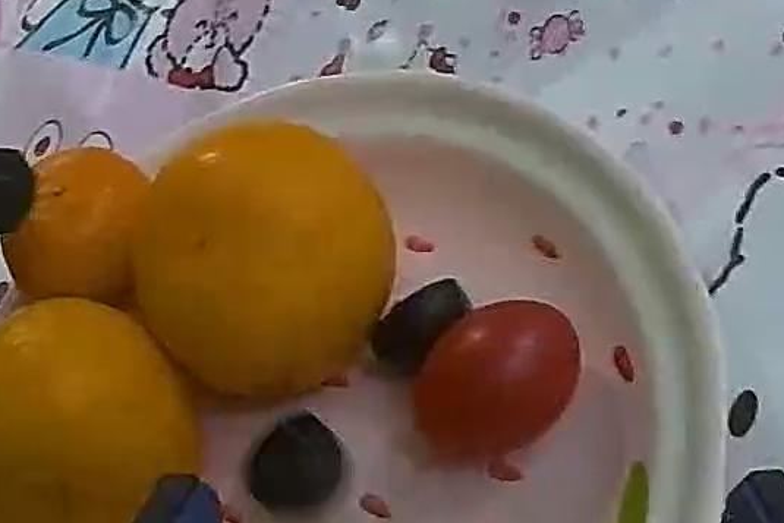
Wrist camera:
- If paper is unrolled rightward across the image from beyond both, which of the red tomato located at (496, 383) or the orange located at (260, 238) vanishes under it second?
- the red tomato
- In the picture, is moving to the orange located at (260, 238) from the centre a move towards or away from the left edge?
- towards
